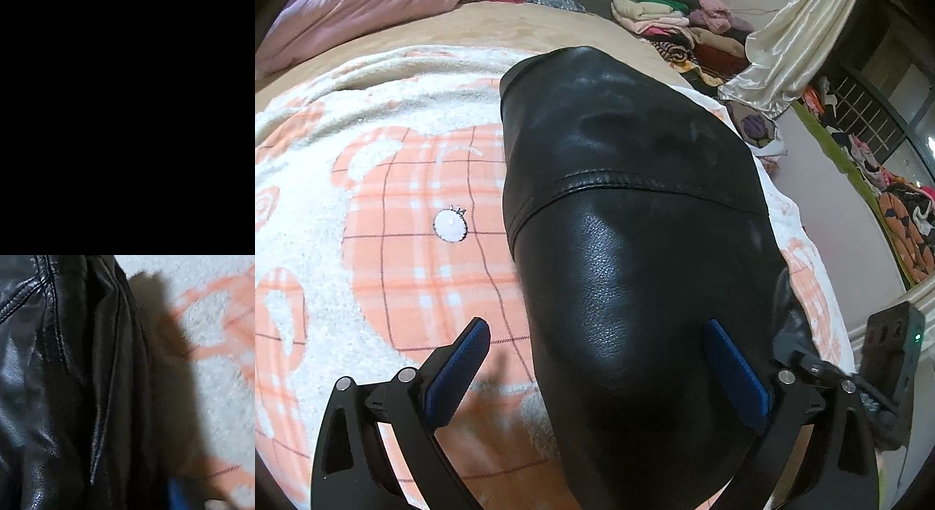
How far would I have to move to get from the jacket at 32,380 to the point at 177,416 in a straight line, in millimeters? Tell me briefly.

roughly 79 mm

What's the camera depth reading for the jacket at 32,380, in millimeters? Tell me briefly.

Roughly 119 mm.

Let me know the depth of the point at 80,259. Use millimeters. Tell me briefly.

About 161 mm from the camera.

